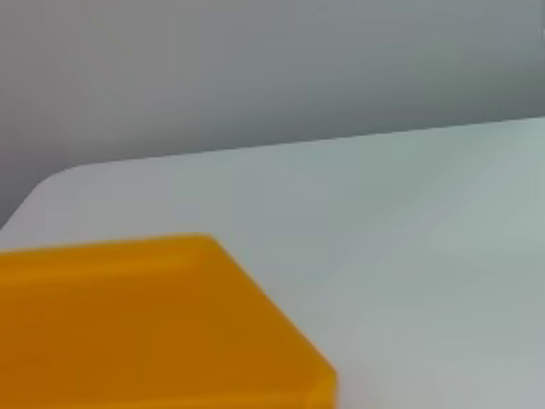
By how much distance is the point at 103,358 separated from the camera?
16.80 inches

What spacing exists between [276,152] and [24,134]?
180mm

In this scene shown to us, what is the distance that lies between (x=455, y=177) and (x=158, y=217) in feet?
0.570

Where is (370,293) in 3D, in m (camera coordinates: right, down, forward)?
(0.048, 0.043, 0.583)

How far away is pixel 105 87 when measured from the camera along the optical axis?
31.35 inches

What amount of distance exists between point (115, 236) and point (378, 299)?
7.26 inches

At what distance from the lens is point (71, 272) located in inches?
16.32

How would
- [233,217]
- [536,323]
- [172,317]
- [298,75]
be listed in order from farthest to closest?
[298,75], [233,217], [536,323], [172,317]

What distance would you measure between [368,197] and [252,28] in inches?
6.19

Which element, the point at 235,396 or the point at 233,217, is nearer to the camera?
the point at 235,396

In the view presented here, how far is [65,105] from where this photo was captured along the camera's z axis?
2.644 ft

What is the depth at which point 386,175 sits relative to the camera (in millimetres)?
693

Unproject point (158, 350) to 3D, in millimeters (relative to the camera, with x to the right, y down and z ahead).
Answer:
(-38, 50, 420)

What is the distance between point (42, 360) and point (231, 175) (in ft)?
1.042

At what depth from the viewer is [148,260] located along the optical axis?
0.408m

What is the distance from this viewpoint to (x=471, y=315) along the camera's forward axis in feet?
1.797

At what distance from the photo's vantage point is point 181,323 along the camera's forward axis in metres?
0.413

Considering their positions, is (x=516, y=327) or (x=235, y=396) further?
(x=516, y=327)

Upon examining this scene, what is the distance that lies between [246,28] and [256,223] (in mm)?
153

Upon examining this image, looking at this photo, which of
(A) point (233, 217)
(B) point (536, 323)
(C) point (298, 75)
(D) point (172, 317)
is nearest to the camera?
(D) point (172, 317)

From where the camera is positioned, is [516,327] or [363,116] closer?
[516,327]

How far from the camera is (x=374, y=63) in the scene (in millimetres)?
766

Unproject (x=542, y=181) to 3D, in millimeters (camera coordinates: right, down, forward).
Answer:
(147, -12, 646)
